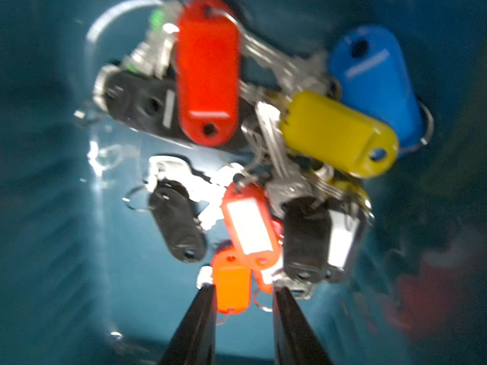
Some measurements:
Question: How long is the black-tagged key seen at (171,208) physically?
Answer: It's 4.4 centimeters long.

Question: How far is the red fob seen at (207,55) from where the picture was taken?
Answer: Estimated at 7.9 centimeters.

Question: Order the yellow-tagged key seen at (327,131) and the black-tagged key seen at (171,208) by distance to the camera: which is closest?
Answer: The yellow-tagged key is nearer.

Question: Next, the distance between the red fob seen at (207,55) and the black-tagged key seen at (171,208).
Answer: Close to 6.8 centimeters.

